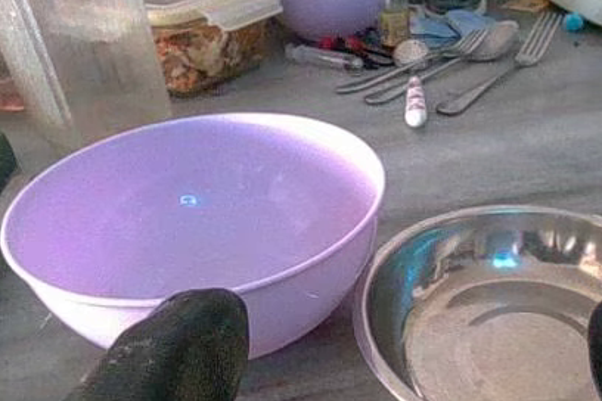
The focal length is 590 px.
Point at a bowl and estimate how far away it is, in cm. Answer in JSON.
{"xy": [257, 207], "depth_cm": 27.5}
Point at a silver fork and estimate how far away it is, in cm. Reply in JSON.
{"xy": [540, 37], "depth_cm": 55.7}
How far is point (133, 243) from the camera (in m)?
0.25
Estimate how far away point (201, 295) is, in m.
0.09
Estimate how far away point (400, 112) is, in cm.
43.1
